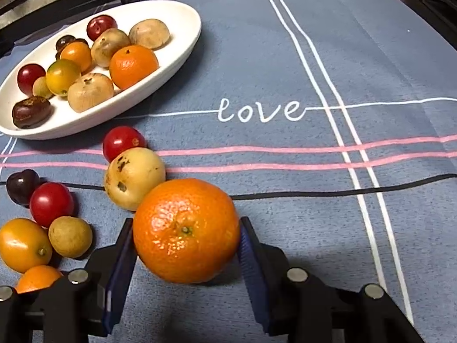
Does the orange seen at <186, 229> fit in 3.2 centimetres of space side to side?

No

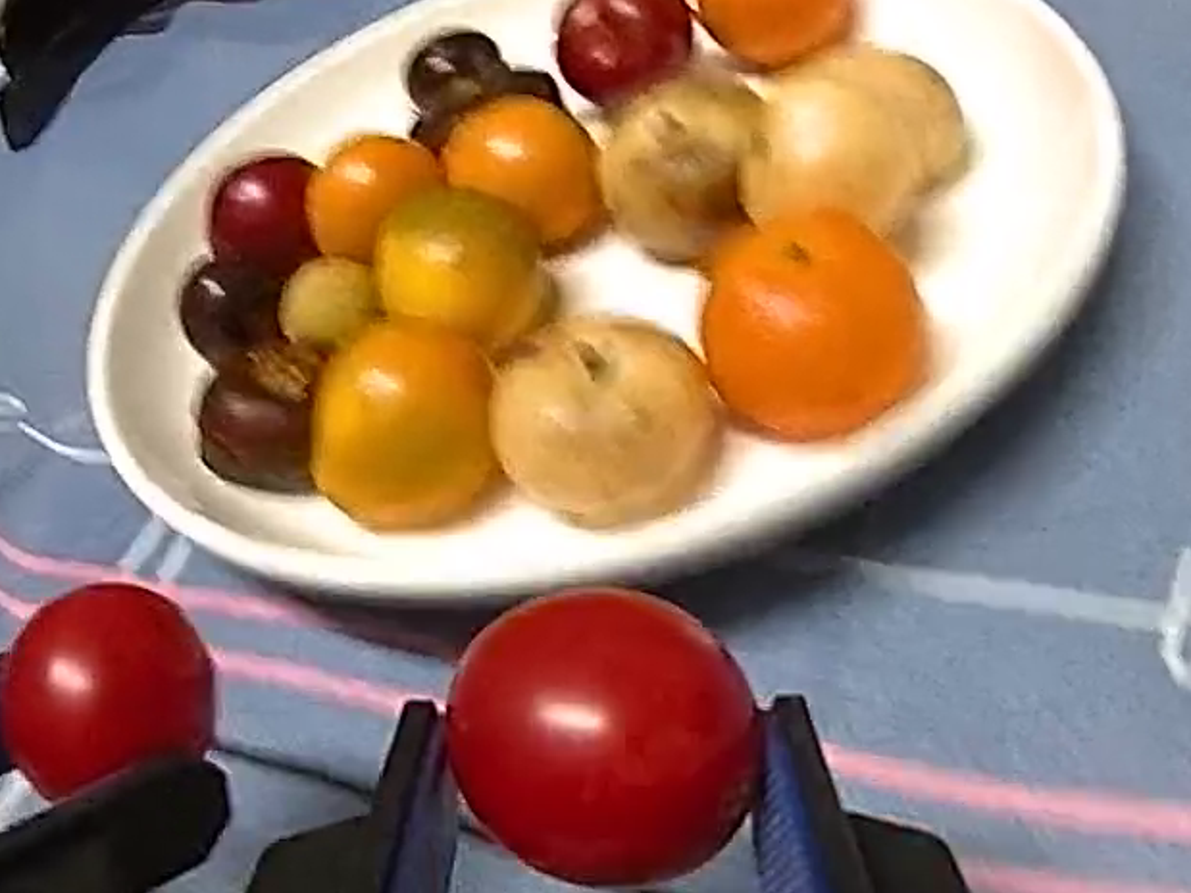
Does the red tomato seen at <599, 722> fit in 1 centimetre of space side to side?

No

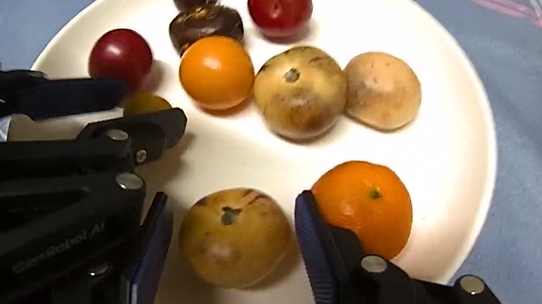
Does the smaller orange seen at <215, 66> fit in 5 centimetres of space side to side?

Yes

